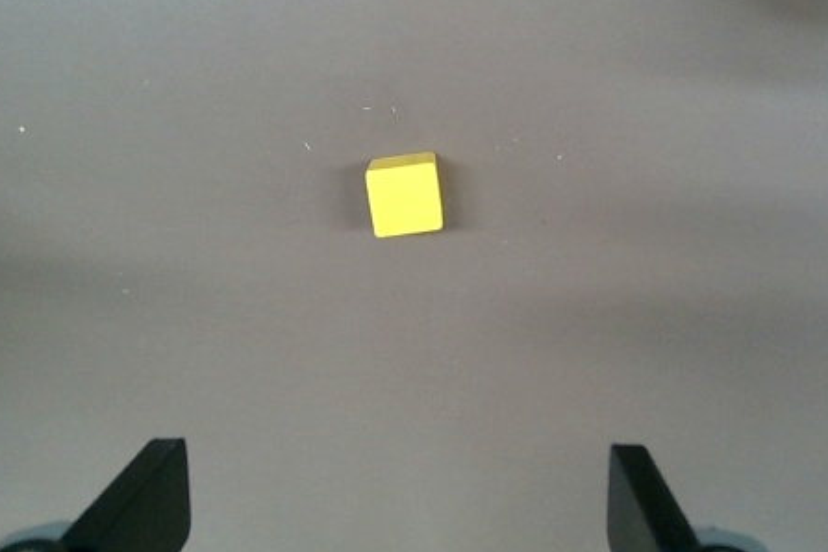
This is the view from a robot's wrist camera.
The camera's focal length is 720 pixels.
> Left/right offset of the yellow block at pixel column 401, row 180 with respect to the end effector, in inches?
0.9 inches to the left
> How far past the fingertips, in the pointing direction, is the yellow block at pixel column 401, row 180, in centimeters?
34.8 centimeters
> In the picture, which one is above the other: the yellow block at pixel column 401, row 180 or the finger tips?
the yellow block at pixel column 401, row 180
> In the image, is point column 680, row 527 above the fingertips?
no
